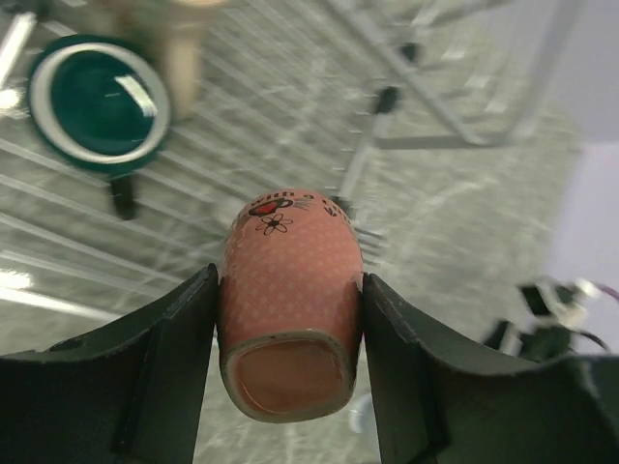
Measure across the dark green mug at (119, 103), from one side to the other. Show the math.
Real size ≈ 7.5 cm
Edge pixels: (64, 158), (153, 70)
Apparent size = sqrt((153 - 64)^2 + (158 - 70)^2) = 125 px
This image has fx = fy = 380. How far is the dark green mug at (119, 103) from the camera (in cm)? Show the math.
Distance = focal length * real size / apparent size = 380 * 7.5 / 125 = 22.8 cm
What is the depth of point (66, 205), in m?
0.33
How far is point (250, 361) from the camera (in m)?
0.13
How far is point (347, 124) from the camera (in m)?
0.48
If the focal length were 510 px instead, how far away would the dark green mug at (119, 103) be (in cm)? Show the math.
Distance = focal length * real size / apparent size = 510 * 7.5 / 125 = 30.6 cm
